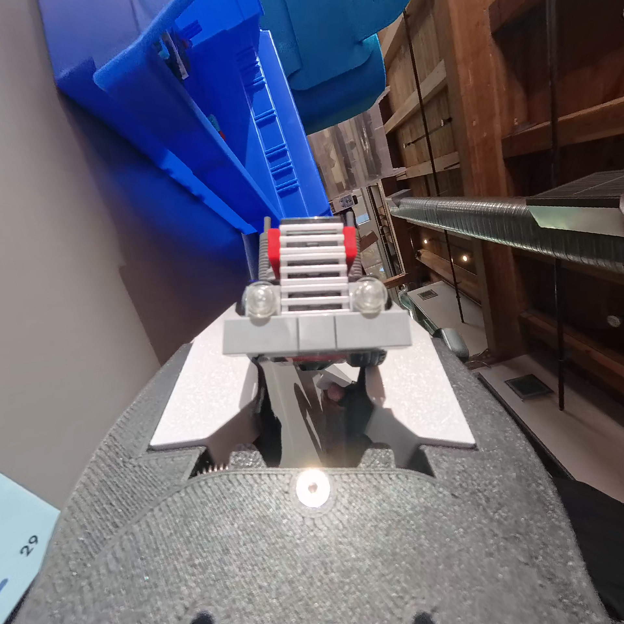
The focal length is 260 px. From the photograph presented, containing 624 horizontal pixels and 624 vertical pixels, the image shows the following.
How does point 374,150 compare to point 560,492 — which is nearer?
point 560,492

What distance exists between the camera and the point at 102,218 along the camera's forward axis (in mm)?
120

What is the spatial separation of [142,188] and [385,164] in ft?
5.695

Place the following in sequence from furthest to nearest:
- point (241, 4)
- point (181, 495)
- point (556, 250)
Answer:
point (556, 250) → point (241, 4) → point (181, 495)

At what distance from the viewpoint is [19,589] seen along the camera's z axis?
0.060 meters

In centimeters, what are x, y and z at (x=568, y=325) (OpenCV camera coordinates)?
(331.8, 17.4, 338.2)

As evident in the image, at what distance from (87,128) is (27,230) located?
0.076 metres

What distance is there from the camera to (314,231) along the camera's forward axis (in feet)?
0.311

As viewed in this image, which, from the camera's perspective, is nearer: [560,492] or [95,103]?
[95,103]

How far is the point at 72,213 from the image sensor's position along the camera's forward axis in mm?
106

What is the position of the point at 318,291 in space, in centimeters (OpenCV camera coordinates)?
(0.2, -0.7, 8.7)

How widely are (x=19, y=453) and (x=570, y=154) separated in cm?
401.1

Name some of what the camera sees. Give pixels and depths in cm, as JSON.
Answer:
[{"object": "lego truck", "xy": [315, 290], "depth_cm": 8.6}, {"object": "bins", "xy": [189, 118], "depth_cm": 13.1}]

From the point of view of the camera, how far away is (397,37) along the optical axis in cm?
476.1

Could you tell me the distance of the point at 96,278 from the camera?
0.349ft

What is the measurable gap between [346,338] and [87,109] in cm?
16.9

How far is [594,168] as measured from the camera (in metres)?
2.452

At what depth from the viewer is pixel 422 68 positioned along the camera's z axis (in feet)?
14.834
